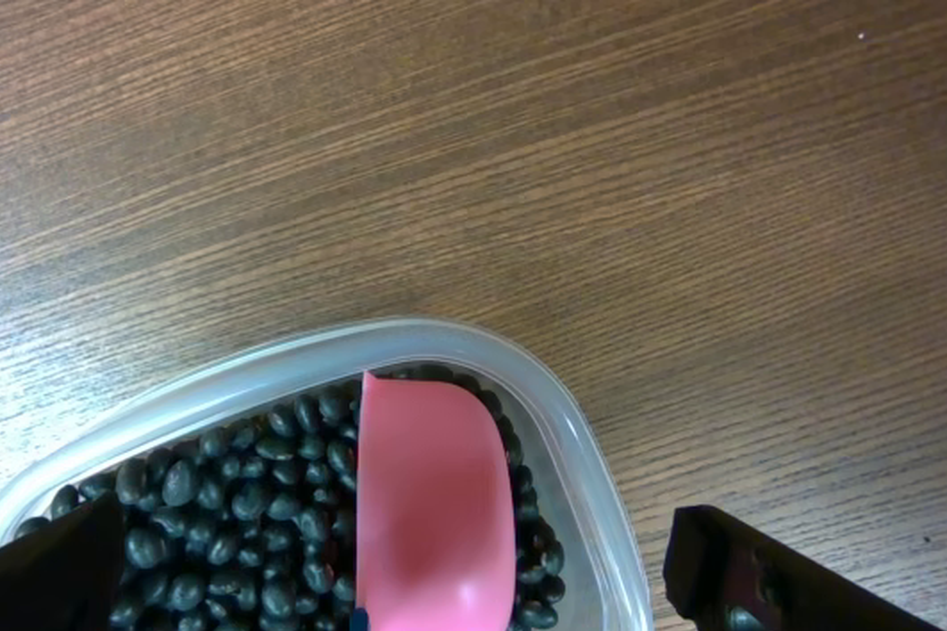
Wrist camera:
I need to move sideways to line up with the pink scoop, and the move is 1.1 cm to the right.
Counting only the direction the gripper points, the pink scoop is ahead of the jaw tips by 3.3 cm.
